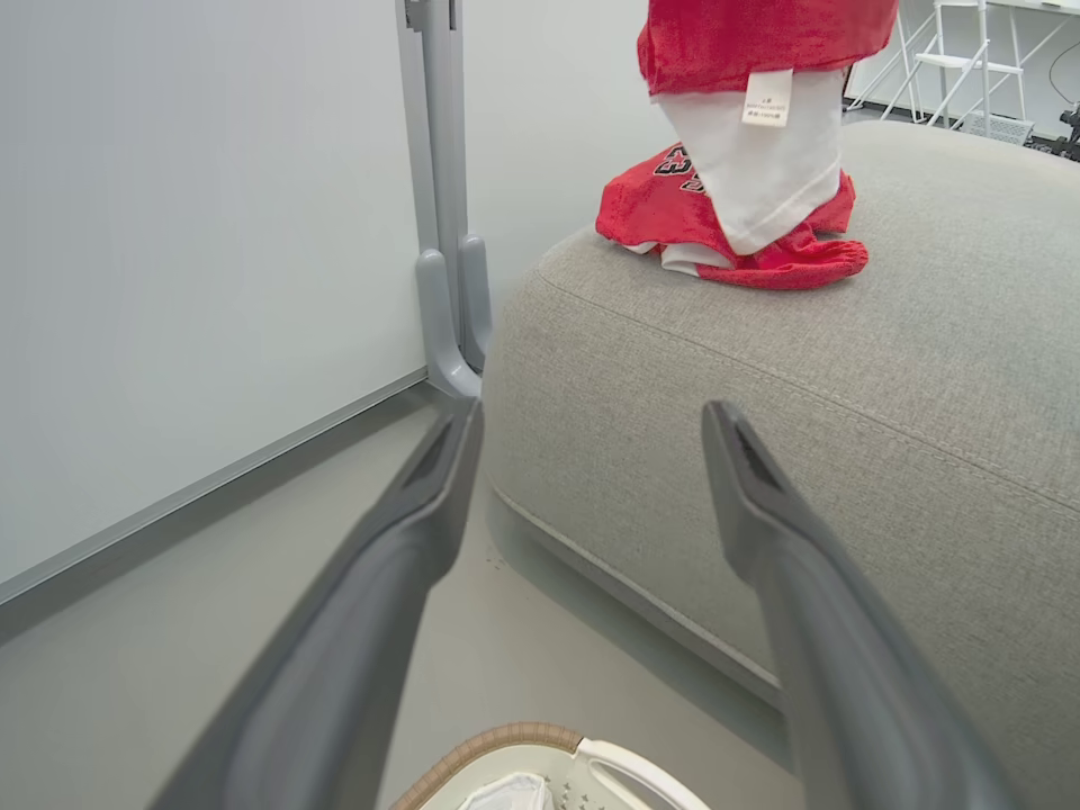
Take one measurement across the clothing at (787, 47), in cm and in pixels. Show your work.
Physical size ≈ 15.0 cm
Edge pixels: (637, 47), (883, 47)
Size in pixels = 883 − 637 = 246 px
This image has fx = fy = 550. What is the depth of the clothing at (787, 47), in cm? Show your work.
Distance from the camera = focal length × physical size / size in pixels = 550 × 15.0 / 246 = 33.5 cm
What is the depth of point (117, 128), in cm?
40.4
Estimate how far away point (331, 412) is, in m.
0.677
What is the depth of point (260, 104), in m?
0.475
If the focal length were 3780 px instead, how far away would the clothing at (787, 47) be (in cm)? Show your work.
Distance from the camera = focal length × physical size / size in pixels = 3780 × 15.0 / 246 = 230.5 cm
